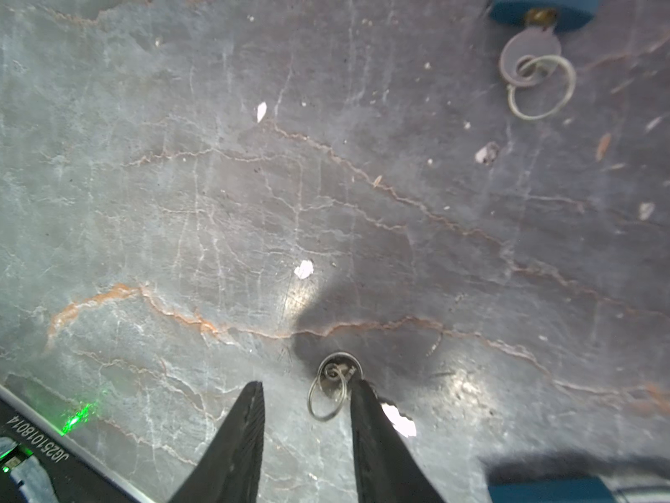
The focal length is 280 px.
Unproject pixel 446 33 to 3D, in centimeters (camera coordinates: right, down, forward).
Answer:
(3.5, -6.5, 9.0)

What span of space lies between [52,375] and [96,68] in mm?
159

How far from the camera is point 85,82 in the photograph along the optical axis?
0.375 ft

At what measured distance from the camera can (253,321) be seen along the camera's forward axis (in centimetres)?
12.0

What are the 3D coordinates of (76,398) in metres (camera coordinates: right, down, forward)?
(-0.147, 0.078, 0.149)

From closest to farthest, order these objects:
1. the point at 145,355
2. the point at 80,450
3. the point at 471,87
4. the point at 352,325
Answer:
the point at 471,87 < the point at 352,325 < the point at 145,355 < the point at 80,450

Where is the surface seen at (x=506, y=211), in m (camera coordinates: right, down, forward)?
(0.055, -0.013, 0.097)

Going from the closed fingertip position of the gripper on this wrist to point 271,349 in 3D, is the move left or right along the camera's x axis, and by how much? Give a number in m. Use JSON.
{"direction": "left", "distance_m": 0.018}

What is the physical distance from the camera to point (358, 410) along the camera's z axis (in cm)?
8.7

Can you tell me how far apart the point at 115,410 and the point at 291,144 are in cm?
16.2

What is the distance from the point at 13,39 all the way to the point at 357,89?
0.17 meters

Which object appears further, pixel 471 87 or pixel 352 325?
pixel 352 325

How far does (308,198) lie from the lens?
107 mm

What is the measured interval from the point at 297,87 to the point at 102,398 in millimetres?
180

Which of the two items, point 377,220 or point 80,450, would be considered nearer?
point 377,220

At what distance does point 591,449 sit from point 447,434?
44mm

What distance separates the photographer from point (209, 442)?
136 millimetres

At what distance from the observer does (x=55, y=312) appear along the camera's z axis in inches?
5.55

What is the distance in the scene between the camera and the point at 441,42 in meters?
0.09

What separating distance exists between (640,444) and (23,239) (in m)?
0.28

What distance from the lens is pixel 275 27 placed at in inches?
3.85

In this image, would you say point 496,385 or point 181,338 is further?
point 181,338

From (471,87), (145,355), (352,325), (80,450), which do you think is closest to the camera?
(471,87)

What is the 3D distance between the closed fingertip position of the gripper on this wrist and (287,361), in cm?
2.7

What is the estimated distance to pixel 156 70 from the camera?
10.8cm

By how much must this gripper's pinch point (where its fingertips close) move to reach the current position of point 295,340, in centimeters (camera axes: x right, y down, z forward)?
(-0.7, -1.2, 2.3)

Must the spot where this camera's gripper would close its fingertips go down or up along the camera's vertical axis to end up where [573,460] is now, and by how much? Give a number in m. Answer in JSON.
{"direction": "down", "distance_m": 0.020}
